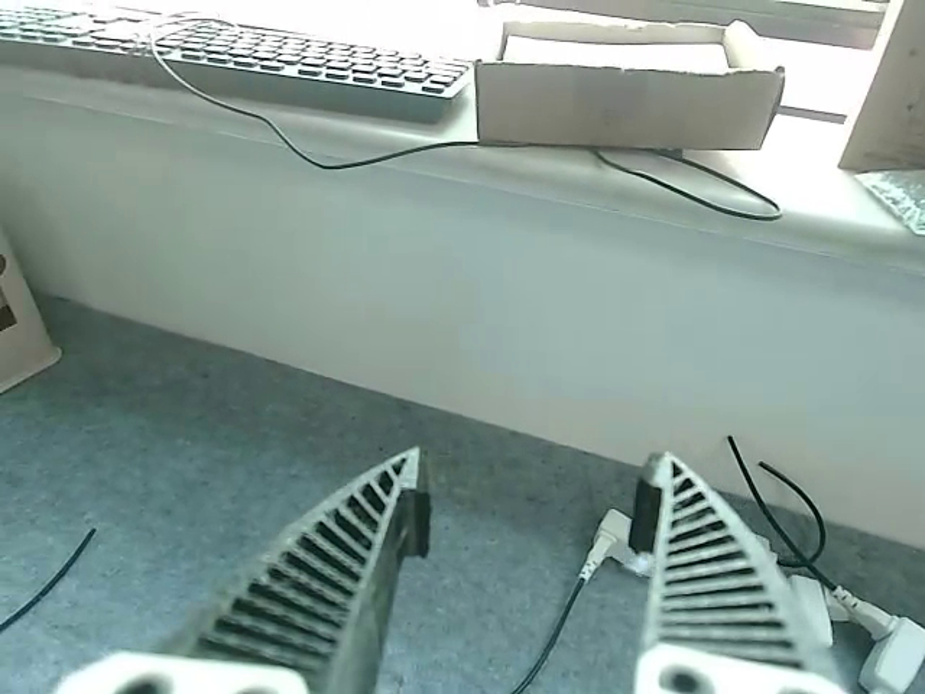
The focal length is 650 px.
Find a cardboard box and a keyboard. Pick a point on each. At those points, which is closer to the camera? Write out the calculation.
Cardboard box: pixel (630, 100), depth ≈ 39.4 cm
Keyboard: pixel (255, 64), depth ≈ 44.7 cm
Depths: 39.4 < 44.7
Answer: cardboard box
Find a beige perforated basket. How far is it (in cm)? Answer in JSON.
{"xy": [26, 350], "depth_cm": 61.7}
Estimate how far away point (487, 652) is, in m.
0.43
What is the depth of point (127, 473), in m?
0.54
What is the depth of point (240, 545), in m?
0.49
